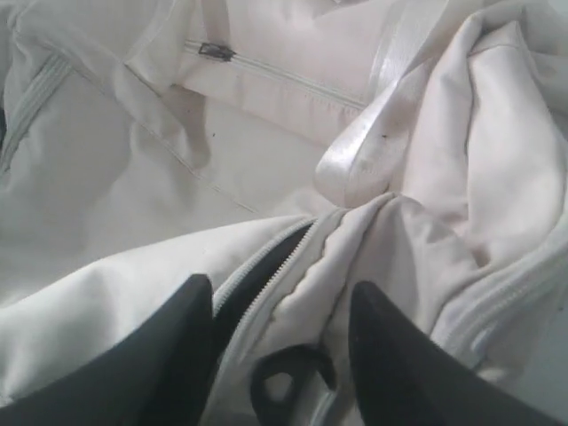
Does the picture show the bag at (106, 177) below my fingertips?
No.
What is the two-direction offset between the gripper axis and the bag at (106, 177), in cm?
Left 14.8 centimetres and down 4.7 centimetres.
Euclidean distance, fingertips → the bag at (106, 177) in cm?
Roughly 30.2 centimetres.
